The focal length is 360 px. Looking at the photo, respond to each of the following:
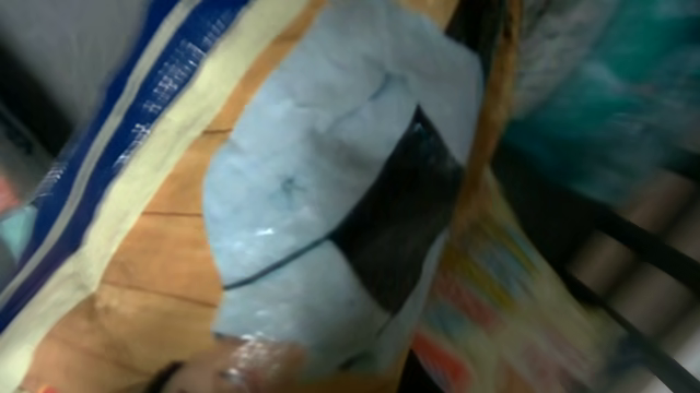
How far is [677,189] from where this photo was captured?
0.457 ft

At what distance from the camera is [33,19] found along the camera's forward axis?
111mm

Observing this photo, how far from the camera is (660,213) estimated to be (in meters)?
0.142

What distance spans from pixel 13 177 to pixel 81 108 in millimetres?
30

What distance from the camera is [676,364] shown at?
130mm

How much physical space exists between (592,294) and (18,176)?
0.223 metres

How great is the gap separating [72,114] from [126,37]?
3.5 centimetres

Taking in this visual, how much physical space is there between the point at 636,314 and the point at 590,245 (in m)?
0.032

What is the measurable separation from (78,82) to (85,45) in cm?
1.3

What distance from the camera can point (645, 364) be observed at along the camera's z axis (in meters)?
0.136

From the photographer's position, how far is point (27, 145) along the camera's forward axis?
0.396ft

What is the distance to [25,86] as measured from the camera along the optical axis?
0.387ft

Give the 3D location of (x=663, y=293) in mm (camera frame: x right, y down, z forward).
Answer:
(121, 38, 137)

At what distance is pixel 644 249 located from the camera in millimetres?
144

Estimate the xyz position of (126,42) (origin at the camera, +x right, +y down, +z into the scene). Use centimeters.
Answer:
(-7.4, -5.1, 11.6)

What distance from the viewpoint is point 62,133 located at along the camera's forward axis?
0.126 meters

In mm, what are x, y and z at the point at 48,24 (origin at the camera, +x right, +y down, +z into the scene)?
(-96, -55, 112)
